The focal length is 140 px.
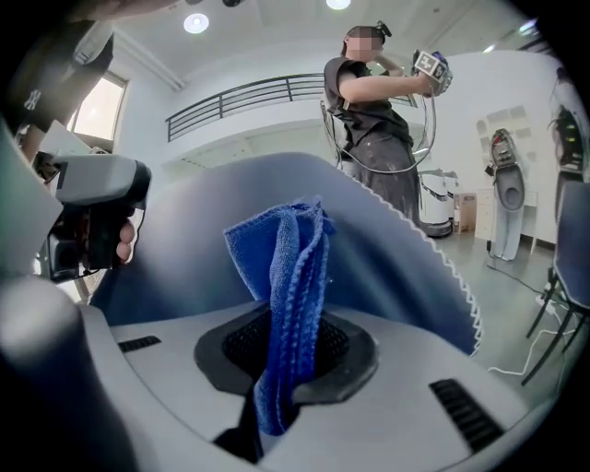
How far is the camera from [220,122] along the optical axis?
2.171m

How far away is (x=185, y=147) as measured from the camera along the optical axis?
7.481 feet

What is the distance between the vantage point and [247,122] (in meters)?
2.174

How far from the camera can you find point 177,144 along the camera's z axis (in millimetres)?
2259

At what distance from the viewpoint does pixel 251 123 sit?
2179 millimetres

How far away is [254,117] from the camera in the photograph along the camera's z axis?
215.3cm

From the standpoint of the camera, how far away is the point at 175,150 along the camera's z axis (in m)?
2.288
